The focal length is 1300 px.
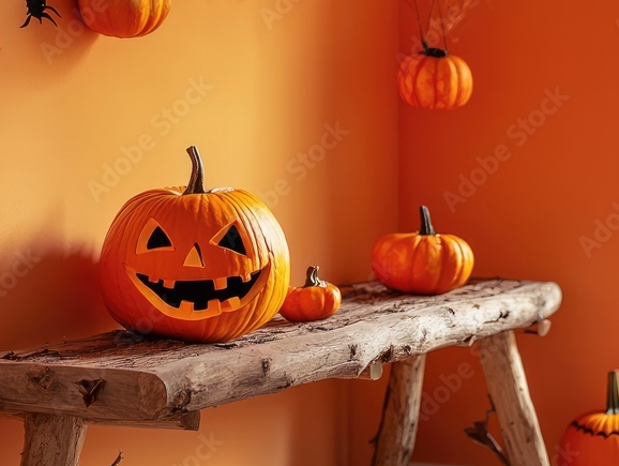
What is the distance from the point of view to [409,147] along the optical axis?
3.52 metres

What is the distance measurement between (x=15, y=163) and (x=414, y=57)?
132 cm

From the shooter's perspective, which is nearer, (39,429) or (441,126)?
(39,429)

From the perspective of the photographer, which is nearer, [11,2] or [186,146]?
[11,2]

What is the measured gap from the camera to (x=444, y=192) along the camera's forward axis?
3.48 metres

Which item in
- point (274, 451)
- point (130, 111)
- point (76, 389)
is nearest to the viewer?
point (76, 389)

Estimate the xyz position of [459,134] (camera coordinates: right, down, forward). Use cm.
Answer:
(40, -26, 345)

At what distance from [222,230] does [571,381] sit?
1.45m

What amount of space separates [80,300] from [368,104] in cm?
120

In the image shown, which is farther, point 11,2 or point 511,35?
point 511,35

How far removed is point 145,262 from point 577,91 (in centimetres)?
152

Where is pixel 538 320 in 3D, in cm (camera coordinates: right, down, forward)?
(54, 21, 307)

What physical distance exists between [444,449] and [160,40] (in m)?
1.50

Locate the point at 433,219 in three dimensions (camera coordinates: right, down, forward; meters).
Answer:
(0.33, -0.04, 3.50)

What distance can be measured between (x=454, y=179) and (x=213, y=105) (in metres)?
0.95

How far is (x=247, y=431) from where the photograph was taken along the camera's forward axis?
9.44 ft

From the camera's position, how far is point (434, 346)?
2.64m

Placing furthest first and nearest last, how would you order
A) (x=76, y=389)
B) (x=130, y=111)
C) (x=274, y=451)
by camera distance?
(x=274, y=451) > (x=130, y=111) > (x=76, y=389)

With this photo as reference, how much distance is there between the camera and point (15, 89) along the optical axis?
2223mm

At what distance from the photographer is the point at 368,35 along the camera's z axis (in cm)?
333

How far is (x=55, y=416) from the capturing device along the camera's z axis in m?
2.02

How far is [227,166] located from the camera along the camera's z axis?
2.78 metres

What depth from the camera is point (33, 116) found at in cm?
226
